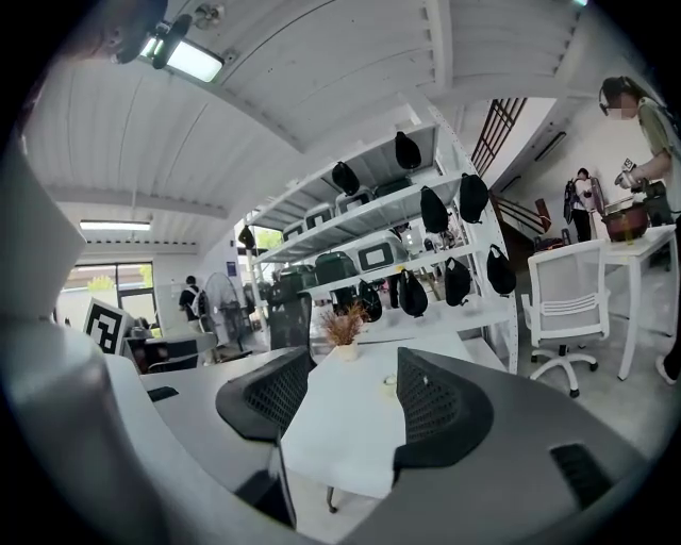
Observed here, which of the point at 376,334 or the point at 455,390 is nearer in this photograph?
the point at 455,390

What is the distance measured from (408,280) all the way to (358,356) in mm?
467

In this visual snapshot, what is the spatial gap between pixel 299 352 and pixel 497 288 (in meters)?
0.995

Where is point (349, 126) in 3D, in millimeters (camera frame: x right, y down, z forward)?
(9, -1717, 1522)

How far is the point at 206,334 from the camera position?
0.592 ft

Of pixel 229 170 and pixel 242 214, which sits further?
pixel 242 214

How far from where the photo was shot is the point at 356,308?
0.746 meters

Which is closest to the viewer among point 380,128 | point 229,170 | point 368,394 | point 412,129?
point 368,394

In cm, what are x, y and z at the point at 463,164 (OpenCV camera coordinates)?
(65.8, -61.4, 70.6)

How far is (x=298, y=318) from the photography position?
104.0cm

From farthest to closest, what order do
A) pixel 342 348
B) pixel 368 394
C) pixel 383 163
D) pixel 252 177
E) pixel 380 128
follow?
pixel 252 177, pixel 380 128, pixel 383 163, pixel 342 348, pixel 368 394

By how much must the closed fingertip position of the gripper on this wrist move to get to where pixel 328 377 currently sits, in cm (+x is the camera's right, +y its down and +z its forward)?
(-7.5, 37.3, 46.8)

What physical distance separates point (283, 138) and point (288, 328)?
1.932 meters

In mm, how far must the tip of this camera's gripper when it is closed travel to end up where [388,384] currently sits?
406

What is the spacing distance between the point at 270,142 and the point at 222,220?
2007 mm

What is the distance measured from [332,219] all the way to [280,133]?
4.489 feet

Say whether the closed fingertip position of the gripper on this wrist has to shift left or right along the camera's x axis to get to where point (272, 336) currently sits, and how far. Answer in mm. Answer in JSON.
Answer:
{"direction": "left", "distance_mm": 592}

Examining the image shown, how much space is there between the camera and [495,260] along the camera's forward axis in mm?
658

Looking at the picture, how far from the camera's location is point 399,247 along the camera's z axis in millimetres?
995

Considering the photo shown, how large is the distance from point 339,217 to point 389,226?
0.635m

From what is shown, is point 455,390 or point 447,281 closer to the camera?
point 455,390

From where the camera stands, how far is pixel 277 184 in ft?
6.781

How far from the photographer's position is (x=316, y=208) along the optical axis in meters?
1.253

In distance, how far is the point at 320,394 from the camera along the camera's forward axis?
470 millimetres

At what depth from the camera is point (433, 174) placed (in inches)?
50.36

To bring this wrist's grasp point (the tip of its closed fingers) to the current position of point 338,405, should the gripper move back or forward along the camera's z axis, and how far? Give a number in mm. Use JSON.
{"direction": "forward", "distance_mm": 295}

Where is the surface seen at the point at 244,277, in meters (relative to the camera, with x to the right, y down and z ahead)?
(-3.124, 0.182, 4.314)
